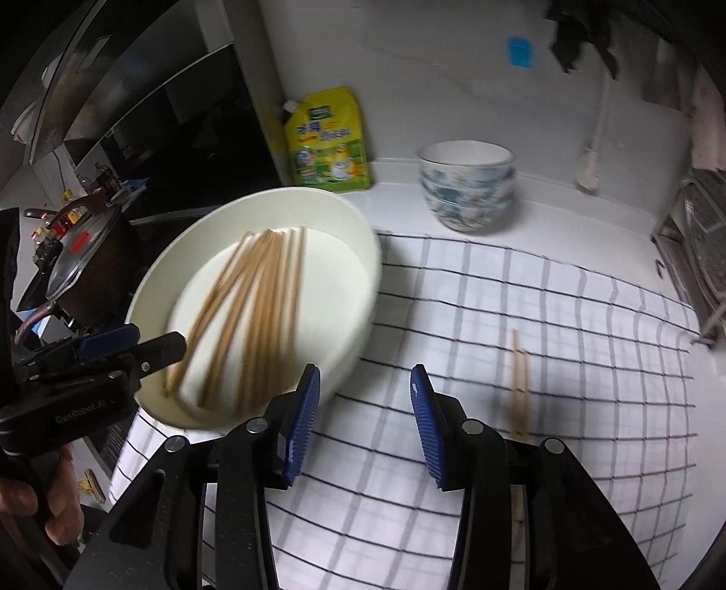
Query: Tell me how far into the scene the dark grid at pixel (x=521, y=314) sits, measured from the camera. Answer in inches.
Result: 10.1 in
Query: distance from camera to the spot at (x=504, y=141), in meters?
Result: 0.312 m
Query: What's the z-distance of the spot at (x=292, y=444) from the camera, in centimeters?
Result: 7.3 cm
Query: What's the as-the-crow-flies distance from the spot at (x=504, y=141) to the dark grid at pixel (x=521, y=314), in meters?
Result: 0.256 m
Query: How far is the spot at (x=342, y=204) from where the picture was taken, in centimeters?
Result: 27.4 cm
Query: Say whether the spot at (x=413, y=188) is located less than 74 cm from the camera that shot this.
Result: yes
